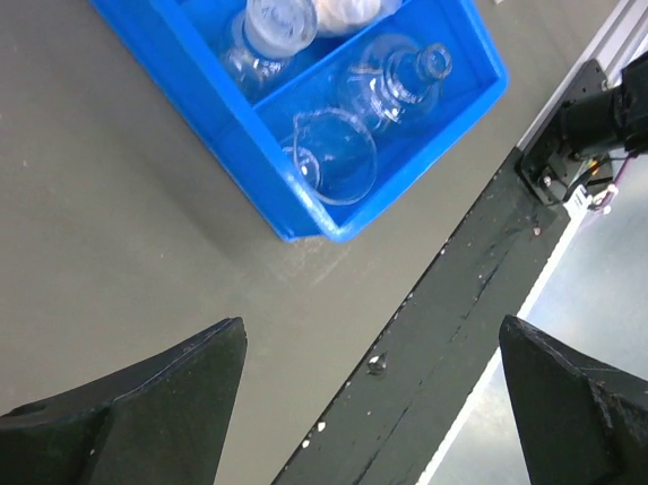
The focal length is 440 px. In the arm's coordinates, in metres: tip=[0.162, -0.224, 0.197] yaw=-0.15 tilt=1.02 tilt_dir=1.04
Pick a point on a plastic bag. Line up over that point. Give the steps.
Plastic bag: at (340, 17)
Where the gripper would land: (237, 310)
Gap right in the image: about 0.056 m
Gap up in the image: about 0.202 m
Image right, in the arm's axes = (cos(yaw), sin(yaw)) = (cos(-0.15), sin(-0.15)) = (0.989, -0.149)
Image up, in the arm's axes = (-sin(yaw), cos(yaw)) = (0.149, 0.989)
Move = gap right * image right + gap up * image up = 0.056 * (0.989, -0.149) + 0.202 * (0.149, 0.989) = (0.085, 0.191) m
New position = tip + move = (0.162, -0.224) + (0.085, 0.191) = (0.247, -0.033) m
Length of the move = sqrt(0.085^2 + 0.191^2) = 0.209 m
Lined up before moving (within 0.02 m)? 0.209 >= 0.02, so no
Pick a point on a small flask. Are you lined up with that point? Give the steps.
Small flask: at (390, 87)
Where the gripper would land: (237, 310)
Gap right in the image: about 0.087 m
Gap up in the image: about 0.154 m
Image right, in the arm's axes = (cos(yaw), sin(yaw)) = (cos(-0.15), sin(-0.15)) = (0.989, -0.149)
Image up, in the arm's axes = (-sin(yaw), cos(yaw)) = (0.149, 0.989)
Move = gap right * image right + gap up * image up = 0.087 * (0.989, -0.149) + 0.154 * (0.149, 0.989) = (0.109, 0.139) m
New position = tip + move = (0.162, -0.224) + (0.109, 0.139) = (0.271, -0.085) m
Length of the move = sqrt(0.109^2 + 0.139^2) = 0.177 m
Lined up (within 0.02 m)? 0.177 >= 0.02, so no
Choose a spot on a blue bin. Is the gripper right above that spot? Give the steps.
Blue bin: at (172, 34)
Where the gripper would land: (237, 310)
Gap right in the image: about -0.054 m
Gap up in the image: about 0.137 m
Image right, in the arm's axes = (cos(yaw), sin(yaw)) = (cos(-0.15), sin(-0.15)) = (0.989, -0.149)
Image up, in the arm's axes = (-sin(yaw), cos(yaw)) = (0.149, 0.989)
Move = gap right * image right + gap up * image up = -0.054 * (0.989, -0.149) + 0.137 * (0.149, 0.989) = (-0.033, 0.144) m
New position = tip + move = (0.162, -0.224) + (-0.033, 0.144) = (0.129, -0.080) m
Length of the move = sqrt((-0.033)^2 + 0.144^2) = 0.148 m
Lined up (within 0.02 m)? 0.148 >= 0.02, so no
